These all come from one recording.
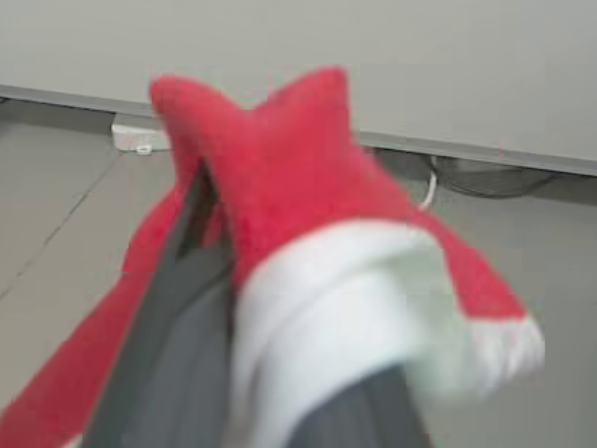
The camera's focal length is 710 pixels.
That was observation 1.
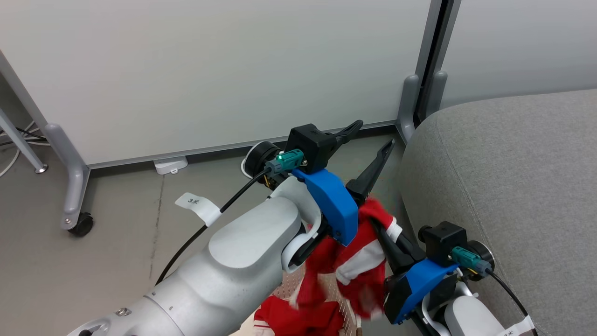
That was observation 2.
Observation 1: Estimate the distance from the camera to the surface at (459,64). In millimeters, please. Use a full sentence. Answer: From where the picture was taken, the surface at (459,64) is about 743 millimeters away.
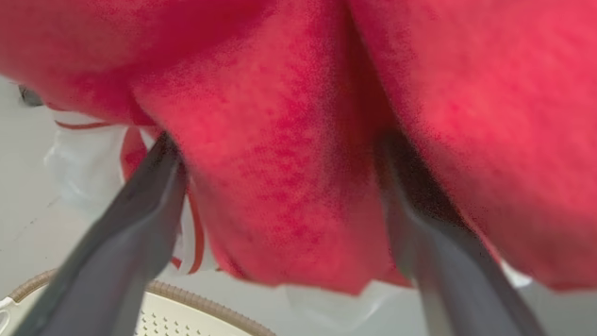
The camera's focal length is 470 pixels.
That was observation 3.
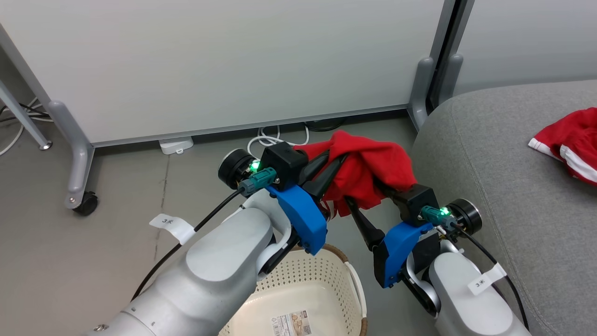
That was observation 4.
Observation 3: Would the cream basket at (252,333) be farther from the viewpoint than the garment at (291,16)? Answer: Yes
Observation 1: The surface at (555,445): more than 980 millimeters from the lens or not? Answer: No
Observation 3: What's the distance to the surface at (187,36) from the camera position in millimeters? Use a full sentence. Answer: From the lens, the surface at (187,36) is about 79 millimeters away.
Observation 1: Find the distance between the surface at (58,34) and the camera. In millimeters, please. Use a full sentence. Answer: From where the picture was taken, the surface at (58,34) is about 861 millimeters away.
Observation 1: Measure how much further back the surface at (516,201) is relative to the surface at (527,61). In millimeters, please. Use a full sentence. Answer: The distance from the camera to the surface at (516,201) exceeds that to the surface at (527,61) by 138 millimeters.
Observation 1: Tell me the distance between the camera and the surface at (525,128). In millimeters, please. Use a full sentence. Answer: Relative to the camera, the surface at (525,128) sits at a depth of 777 millimeters.
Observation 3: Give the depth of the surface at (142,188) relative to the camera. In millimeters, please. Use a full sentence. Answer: The range from the camera to the surface at (142,188) is 85 millimeters.
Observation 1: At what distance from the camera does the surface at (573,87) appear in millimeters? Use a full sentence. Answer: The surface at (573,87) is at a depth of 729 millimeters.
